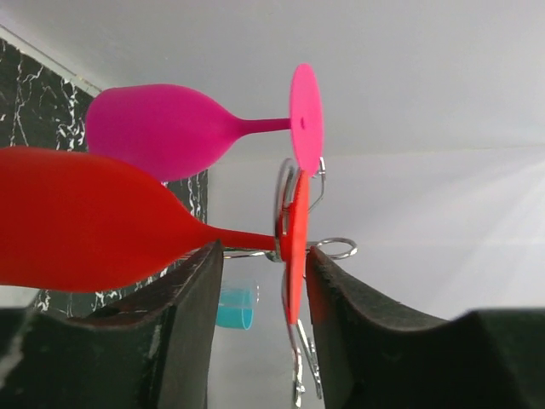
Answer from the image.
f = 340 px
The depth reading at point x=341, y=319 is 81mm.
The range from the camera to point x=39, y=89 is 413mm.
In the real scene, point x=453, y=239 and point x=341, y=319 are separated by 876mm, point to point.
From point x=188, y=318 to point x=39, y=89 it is 449mm.
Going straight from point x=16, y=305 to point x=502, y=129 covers 937mm.
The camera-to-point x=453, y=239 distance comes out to 830mm.
